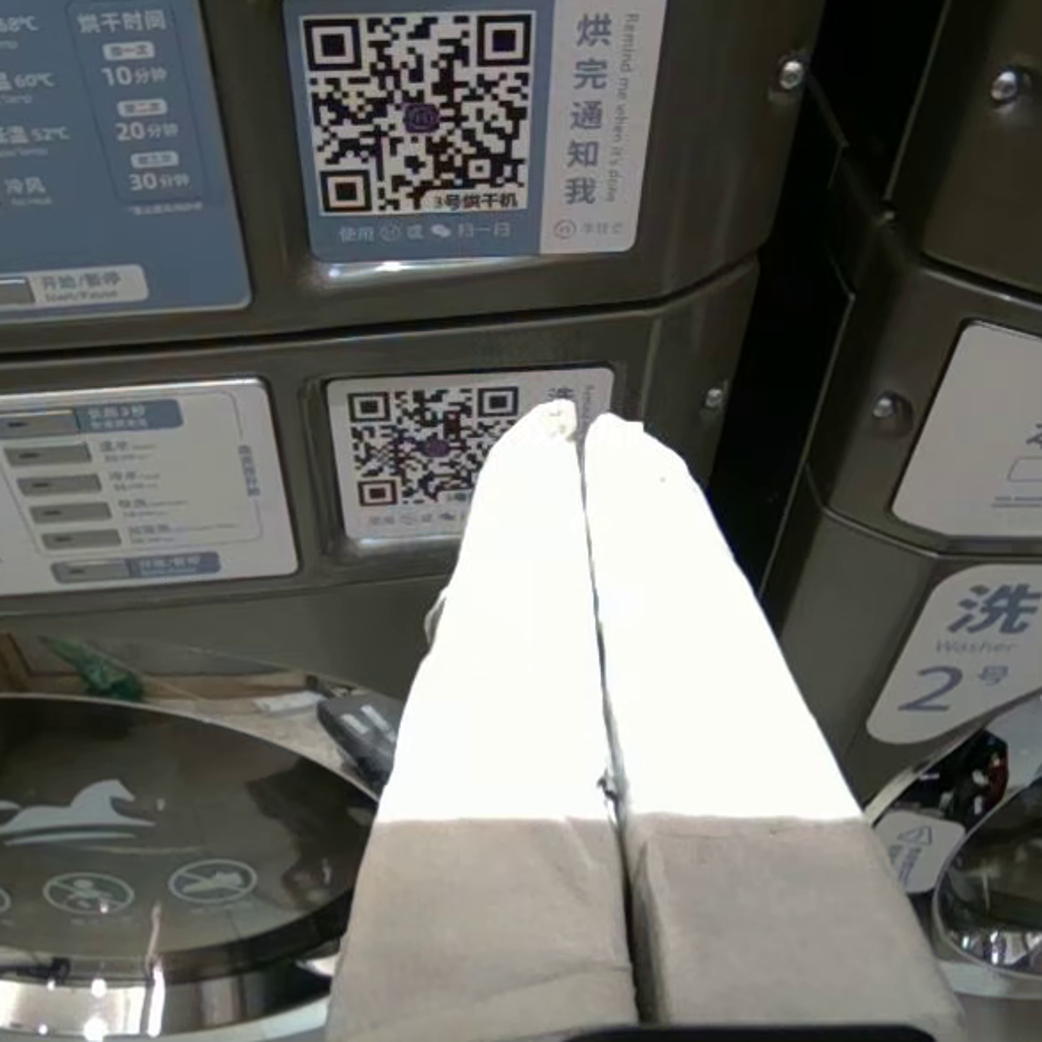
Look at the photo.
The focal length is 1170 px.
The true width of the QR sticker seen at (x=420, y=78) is 0.061 metres.
